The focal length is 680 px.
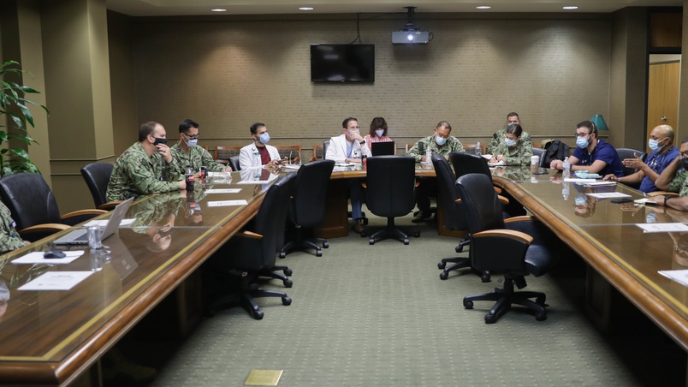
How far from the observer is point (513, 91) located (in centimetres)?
1006

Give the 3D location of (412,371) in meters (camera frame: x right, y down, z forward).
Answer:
(0.35, 0.92, 3.54)

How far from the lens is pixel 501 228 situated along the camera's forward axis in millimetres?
4747

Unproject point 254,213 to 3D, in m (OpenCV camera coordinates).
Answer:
(-0.61, 0.14, 4.67)

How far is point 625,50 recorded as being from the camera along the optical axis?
9.41 metres

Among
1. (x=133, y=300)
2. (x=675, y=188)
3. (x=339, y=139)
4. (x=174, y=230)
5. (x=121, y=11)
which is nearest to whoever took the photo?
(x=133, y=300)

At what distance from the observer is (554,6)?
30.5ft

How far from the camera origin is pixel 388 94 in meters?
10.1

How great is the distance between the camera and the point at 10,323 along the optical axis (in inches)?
88.1

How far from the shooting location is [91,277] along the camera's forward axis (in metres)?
2.78

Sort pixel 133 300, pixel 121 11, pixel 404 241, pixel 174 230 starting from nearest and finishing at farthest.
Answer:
pixel 133 300 → pixel 174 230 → pixel 404 241 → pixel 121 11

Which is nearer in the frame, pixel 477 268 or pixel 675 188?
pixel 477 268

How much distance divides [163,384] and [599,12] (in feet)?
28.5

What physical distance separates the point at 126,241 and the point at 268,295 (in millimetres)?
1425

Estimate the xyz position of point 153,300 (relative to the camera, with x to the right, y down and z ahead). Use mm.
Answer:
(-734, 414, 2632)

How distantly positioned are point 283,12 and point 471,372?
7.31 m

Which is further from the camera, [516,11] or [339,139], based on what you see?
[516,11]

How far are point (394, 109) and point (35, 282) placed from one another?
25.6 feet

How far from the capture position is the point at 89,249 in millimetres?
3281

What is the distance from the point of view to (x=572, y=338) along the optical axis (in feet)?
13.1

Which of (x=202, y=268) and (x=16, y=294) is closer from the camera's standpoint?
(x=16, y=294)

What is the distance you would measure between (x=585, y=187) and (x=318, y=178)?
222cm

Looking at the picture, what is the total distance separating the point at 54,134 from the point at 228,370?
15.7 feet
